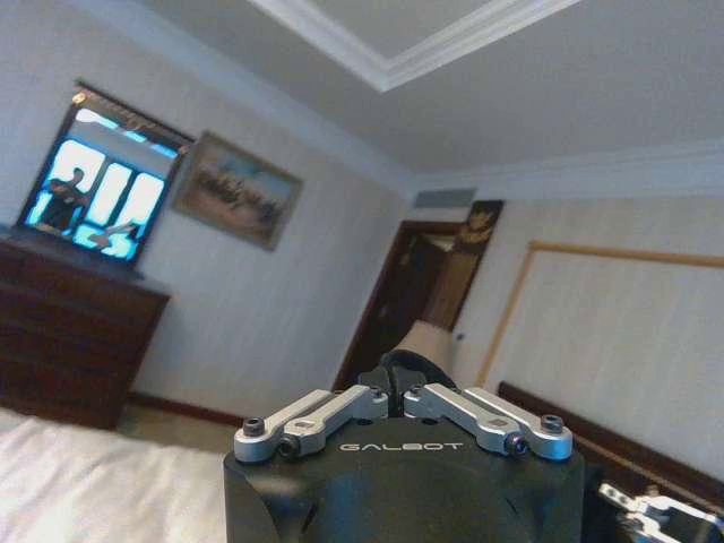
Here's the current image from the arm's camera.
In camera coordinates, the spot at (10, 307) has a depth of 92.1 in.
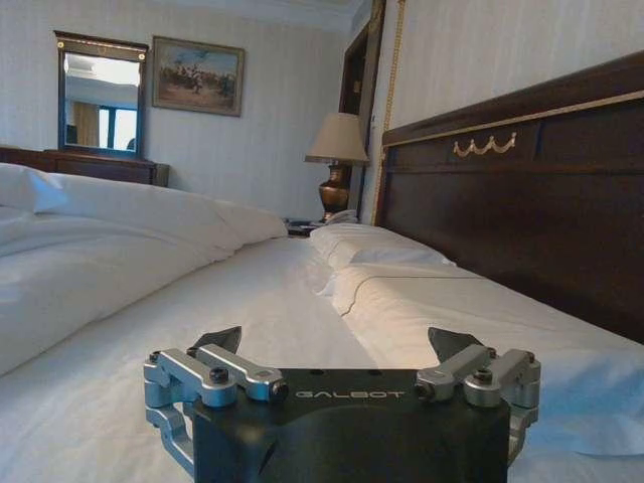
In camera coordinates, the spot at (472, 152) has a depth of 50.9 in.
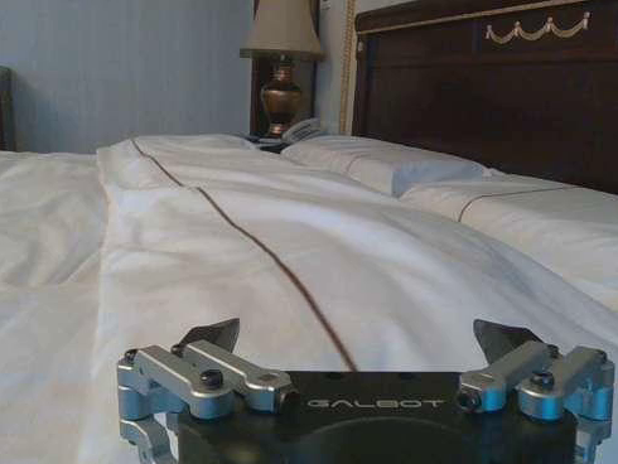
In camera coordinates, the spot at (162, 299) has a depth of 15.7 in.
